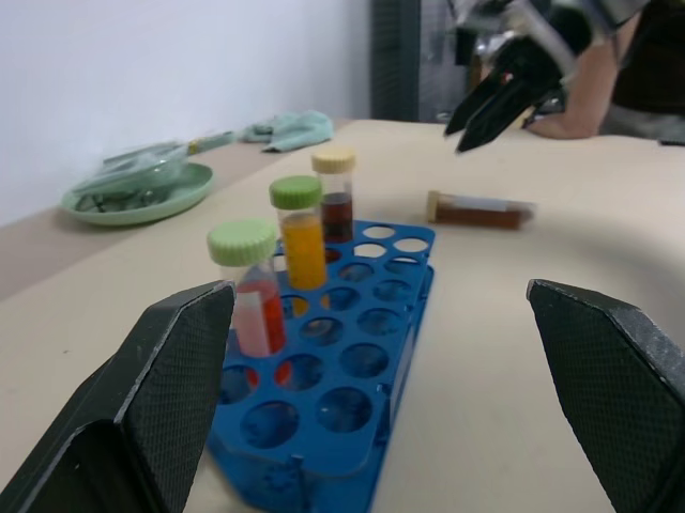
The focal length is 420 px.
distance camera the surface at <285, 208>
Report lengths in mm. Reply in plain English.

The surface at <285, 208> appears at a camera distance of 263 mm.

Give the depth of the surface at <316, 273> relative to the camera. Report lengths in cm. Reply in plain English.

The surface at <316, 273> lies at roughly 29.1 cm from the camera.

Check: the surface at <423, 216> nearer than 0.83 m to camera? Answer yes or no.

Yes.

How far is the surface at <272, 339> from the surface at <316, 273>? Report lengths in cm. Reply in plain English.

From the surface at <272, 339> to the surface at <316, 273> it is 7.0 cm.

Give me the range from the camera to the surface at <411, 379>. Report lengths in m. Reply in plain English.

The estimated depth of the surface at <411, 379> from the camera is 0.271 m.

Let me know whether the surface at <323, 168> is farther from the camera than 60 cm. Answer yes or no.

No.

